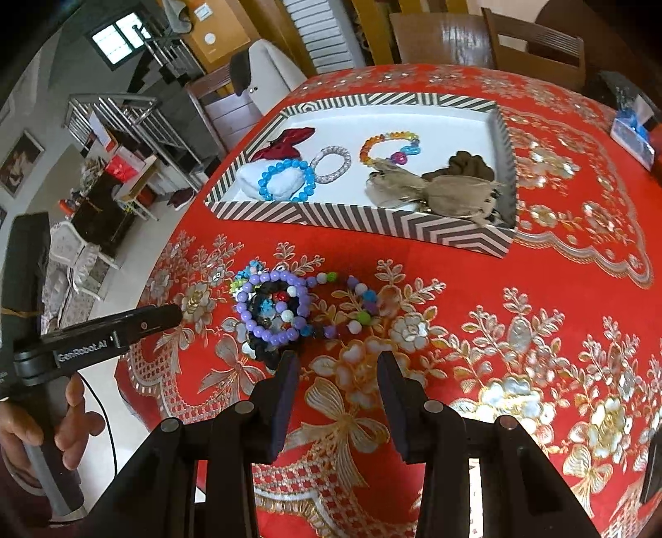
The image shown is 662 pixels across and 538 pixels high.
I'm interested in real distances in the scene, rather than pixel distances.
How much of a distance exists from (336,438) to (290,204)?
0.618 feet

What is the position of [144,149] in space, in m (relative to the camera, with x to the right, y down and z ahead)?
(-1.836, -1.404, 1.661)

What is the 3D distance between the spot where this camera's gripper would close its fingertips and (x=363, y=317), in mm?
57

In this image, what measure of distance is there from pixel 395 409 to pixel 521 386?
0.366 ft

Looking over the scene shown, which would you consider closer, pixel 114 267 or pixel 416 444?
pixel 416 444

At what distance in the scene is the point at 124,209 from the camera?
85.73 inches

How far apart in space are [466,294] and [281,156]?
0.250 metres

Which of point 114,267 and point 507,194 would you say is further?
point 114,267

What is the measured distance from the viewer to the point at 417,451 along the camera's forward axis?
0.215 feet

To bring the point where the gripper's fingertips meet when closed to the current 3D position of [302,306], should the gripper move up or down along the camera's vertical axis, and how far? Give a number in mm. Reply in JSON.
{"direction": "up", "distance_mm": 27}

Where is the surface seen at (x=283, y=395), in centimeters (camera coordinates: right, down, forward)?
(-1.9, 3.8, 8.9)

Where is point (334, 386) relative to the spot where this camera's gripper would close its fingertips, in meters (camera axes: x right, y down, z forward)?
(-0.001, 0.028, 0.042)

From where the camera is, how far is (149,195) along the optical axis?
2282 mm

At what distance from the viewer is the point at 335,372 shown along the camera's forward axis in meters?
0.175

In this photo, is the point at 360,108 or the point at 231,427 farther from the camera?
the point at 360,108

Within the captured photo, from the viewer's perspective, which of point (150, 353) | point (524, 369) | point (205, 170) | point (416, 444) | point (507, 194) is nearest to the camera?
point (416, 444)

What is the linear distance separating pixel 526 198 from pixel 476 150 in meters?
0.081

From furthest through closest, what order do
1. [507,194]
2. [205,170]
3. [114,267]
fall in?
[114,267] > [205,170] > [507,194]

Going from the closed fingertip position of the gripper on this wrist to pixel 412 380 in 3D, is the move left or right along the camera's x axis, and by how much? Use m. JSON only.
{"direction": "right", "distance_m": 0.030}

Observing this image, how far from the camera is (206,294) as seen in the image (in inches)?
9.89

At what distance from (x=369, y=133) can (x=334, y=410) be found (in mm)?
311

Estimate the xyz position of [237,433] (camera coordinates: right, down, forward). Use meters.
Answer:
(-0.029, 0.042, 0.065)

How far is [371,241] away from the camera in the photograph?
0.211m

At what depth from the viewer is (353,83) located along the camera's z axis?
1.293 feet

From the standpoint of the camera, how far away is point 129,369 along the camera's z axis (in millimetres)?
253

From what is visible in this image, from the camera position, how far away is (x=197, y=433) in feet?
0.224

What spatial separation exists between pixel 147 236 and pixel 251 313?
2.636 m
